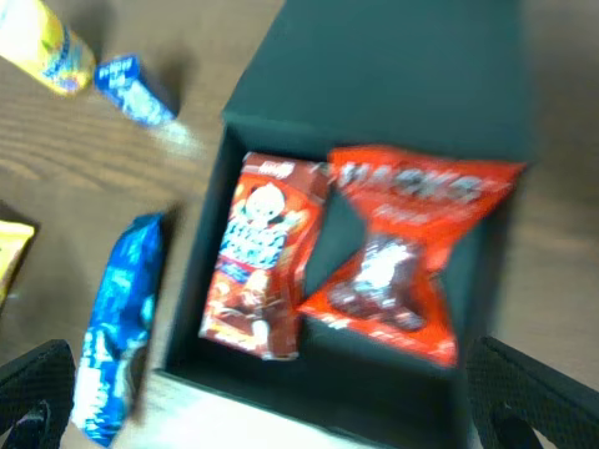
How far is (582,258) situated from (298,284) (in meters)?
0.208

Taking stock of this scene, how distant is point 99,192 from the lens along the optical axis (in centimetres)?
37.4

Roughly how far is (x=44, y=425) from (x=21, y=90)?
45.0cm

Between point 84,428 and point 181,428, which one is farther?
point 181,428

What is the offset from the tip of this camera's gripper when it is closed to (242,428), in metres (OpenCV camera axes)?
(-0.037, 0.129, 0.227)

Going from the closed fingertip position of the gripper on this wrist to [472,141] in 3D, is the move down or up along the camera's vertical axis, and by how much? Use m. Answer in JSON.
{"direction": "up", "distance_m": 0.087}

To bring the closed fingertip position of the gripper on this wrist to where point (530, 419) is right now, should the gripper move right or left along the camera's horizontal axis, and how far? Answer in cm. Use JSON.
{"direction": "right", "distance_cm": 5.0}

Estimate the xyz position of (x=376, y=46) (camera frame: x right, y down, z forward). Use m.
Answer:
(0.064, -0.150, 0.347)

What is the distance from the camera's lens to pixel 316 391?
1.032 feet

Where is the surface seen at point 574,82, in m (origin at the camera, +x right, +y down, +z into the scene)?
(0.215, -0.111, 0.335)

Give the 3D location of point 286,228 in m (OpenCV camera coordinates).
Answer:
(-0.010, 0.003, 0.283)

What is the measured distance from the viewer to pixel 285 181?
28.5cm

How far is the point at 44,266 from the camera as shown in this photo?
368 millimetres

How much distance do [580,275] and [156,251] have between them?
0.323 metres

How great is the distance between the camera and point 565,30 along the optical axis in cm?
34.3

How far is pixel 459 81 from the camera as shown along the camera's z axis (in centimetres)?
31.4

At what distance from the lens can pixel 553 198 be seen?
32.3cm

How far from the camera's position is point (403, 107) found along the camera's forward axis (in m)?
0.292

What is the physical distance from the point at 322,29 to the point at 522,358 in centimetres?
34.4

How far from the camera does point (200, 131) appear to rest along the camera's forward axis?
37.0cm

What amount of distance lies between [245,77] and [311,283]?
6.74 inches

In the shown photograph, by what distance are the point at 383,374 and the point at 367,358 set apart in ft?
0.053

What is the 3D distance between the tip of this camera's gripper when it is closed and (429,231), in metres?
0.210

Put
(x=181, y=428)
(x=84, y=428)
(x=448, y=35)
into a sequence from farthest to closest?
1. (x=448, y=35)
2. (x=181, y=428)
3. (x=84, y=428)

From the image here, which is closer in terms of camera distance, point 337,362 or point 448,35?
point 337,362

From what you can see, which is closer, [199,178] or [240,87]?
[240,87]

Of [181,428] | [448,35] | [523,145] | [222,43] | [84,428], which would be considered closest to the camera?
[523,145]
